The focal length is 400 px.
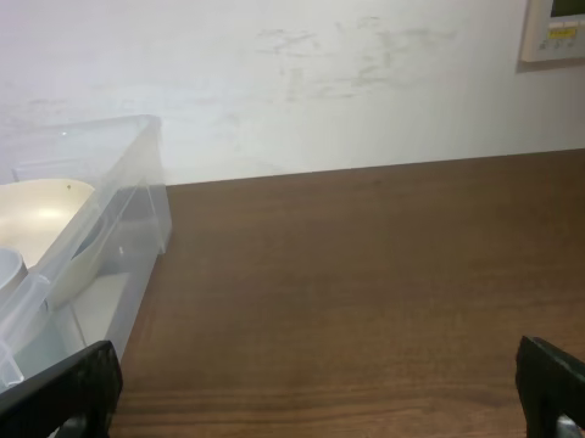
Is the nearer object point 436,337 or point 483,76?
point 436,337

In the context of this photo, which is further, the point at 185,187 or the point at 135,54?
the point at 185,187

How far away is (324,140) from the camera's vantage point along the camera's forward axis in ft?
1.939

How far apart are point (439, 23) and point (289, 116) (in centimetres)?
23.4

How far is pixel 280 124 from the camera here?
0.581 m

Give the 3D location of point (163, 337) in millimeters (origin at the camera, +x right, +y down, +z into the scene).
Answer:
(-110, 102, 344)

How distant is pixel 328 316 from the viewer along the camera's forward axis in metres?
0.343

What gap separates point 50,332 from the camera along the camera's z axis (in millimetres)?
219

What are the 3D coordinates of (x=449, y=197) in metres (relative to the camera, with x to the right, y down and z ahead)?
(0.202, -0.027, 0.500)

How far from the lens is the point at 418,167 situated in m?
0.592

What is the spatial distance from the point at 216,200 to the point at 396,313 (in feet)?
1.055

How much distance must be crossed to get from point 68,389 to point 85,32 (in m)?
0.573

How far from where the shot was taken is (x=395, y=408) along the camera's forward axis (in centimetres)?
26.3

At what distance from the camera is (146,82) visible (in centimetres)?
55.5

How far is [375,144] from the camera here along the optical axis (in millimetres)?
593

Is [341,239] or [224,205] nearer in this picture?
[341,239]

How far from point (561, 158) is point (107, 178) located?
600 millimetres

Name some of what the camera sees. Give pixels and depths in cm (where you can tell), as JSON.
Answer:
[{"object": "small white box", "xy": [580, 24], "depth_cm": 49.6}, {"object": "bin", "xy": [105, 170]}]
